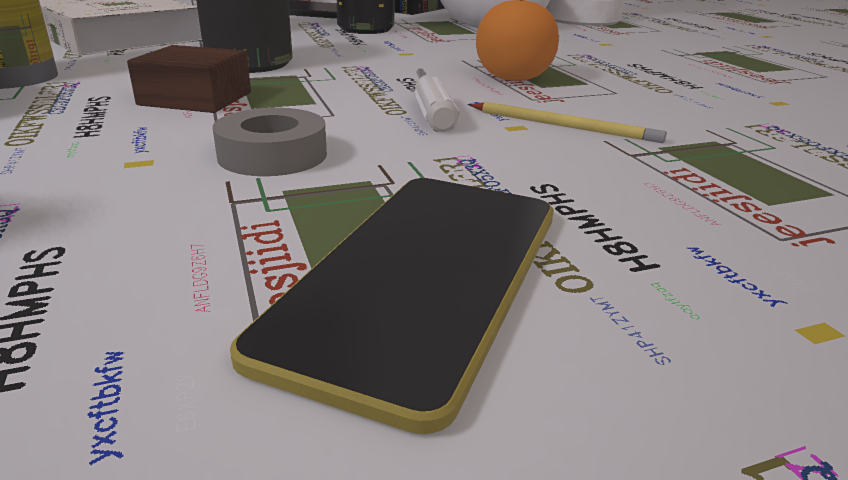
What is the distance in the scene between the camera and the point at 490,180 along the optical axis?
0.328m

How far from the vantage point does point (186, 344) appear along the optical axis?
201 mm

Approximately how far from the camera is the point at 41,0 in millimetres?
620

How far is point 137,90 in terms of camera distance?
1.378 feet

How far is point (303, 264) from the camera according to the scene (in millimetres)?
247

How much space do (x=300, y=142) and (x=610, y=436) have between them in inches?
8.71

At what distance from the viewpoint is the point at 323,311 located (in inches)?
8.08

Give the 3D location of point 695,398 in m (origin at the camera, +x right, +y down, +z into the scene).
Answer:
(0.083, 0.048, 0.185)

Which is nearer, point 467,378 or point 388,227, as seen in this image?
point 467,378

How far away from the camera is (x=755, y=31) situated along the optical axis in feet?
2.543

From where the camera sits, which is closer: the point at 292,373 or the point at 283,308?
the point at 292,373

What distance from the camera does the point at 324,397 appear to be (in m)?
0.175

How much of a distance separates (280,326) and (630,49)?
22.68 inches

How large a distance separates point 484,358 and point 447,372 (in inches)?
0.77

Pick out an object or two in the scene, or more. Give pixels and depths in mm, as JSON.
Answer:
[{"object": "screwdriver", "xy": [435, 102], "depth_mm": 386}, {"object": "phone", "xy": [401, 306], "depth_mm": 209}]

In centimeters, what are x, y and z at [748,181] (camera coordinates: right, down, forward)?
(18.1, -3.3, 33.8)

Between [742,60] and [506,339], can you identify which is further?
[742,60]

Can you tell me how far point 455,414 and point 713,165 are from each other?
26.3 centimetres
